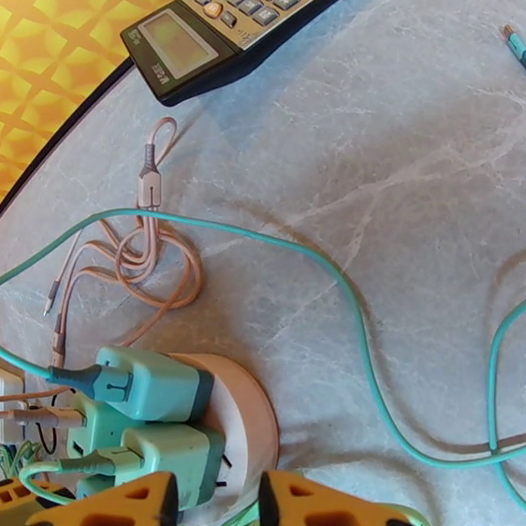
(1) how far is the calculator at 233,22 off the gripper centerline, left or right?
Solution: 0.4 inches to the right
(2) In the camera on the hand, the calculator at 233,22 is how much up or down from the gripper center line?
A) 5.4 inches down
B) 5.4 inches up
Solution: B
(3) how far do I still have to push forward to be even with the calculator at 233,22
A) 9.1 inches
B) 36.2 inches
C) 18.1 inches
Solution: A
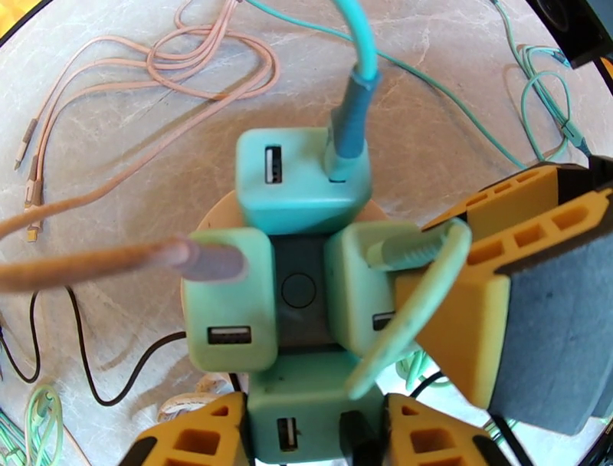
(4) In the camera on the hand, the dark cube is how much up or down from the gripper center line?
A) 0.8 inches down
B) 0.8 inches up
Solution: B
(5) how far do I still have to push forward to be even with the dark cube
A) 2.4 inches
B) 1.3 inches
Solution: B
